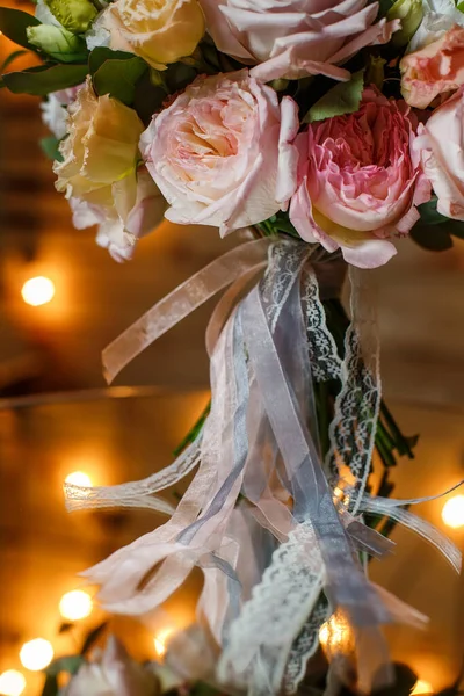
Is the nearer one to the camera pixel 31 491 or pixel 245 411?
pixel 245 411

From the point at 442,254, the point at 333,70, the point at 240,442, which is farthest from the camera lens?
the point at 442,254

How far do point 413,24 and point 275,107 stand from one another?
0.12 metres

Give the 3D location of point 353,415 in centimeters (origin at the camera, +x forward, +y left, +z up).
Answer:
(73, -11, -6)

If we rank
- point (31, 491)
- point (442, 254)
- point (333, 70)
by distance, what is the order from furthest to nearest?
point (442, 254) > point (31, 491) > point (333, 70)

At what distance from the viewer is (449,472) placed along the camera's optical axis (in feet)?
2.92

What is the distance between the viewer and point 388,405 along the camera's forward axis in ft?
3.41

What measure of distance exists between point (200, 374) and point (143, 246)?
0.83ft

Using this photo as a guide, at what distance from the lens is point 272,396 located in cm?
71

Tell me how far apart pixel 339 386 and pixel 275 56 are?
0.35 meters

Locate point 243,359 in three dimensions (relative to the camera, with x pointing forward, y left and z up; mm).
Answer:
(749, -11, -11)

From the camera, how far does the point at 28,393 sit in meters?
1.48

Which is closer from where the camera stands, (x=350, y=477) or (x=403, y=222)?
(x=403, y=222)

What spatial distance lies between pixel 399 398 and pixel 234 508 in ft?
1.65

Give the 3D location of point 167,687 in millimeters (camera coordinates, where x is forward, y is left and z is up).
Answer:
(507, 42, -220)

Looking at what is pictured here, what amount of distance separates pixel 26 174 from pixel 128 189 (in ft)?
2.64

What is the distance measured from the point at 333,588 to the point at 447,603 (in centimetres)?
14

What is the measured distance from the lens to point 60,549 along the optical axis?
76 cm

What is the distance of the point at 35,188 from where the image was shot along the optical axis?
139 centimetres

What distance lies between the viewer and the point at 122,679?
524mm

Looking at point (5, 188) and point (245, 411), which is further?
point (5, 188)

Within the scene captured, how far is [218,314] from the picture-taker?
0.82 m

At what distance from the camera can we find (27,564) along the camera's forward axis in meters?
0.74
